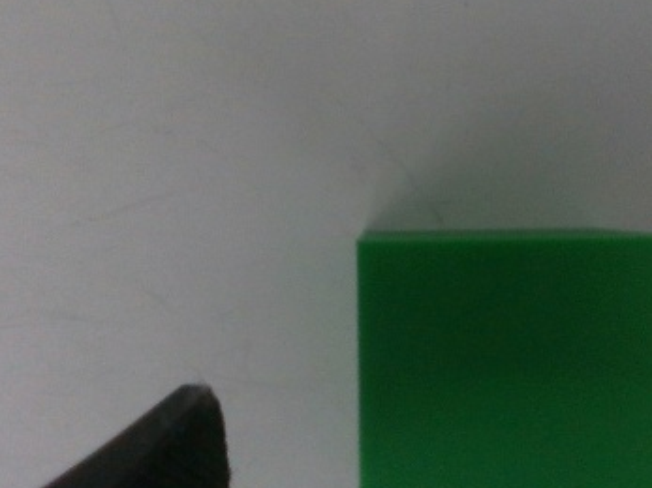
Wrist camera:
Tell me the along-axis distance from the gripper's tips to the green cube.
0.9 cm
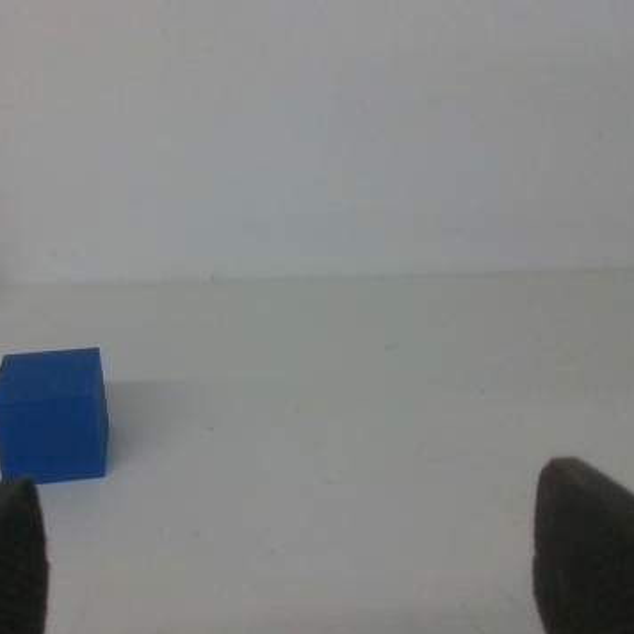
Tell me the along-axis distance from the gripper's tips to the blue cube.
25.7 cm
